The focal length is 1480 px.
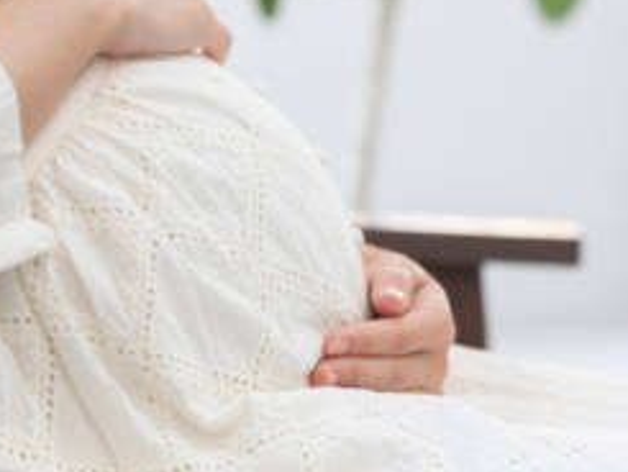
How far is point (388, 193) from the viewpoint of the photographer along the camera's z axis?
177 inches

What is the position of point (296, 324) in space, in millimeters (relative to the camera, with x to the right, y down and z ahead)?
(-11, 52, 874)

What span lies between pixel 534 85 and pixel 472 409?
4073 millimetres

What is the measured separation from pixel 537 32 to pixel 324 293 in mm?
4025

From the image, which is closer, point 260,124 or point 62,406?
point 62,406

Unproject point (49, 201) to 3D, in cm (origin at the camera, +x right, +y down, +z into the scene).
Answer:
(-14, -2, 80)

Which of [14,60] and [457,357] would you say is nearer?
[14,60]

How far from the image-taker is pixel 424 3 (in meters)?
4.57

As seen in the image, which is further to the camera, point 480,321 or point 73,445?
point 480,321

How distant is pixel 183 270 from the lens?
0.81 m

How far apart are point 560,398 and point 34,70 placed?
1.57 feet

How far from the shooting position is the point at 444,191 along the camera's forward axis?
4.62m

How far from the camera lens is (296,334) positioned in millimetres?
869

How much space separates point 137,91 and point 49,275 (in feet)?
0.50

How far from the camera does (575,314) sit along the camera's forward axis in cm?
490

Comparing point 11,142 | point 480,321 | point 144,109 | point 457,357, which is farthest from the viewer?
point 480,321

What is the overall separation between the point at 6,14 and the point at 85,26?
0.05 m

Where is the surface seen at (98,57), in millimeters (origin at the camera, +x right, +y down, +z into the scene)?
(-129, -106, 886)

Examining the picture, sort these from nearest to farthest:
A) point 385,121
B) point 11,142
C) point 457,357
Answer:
point 11,142 < point 457,357 < point 385,121

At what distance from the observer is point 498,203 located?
4760 mm

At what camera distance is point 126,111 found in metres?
0.87

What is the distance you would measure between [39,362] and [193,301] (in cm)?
9

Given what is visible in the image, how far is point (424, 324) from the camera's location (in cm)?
95
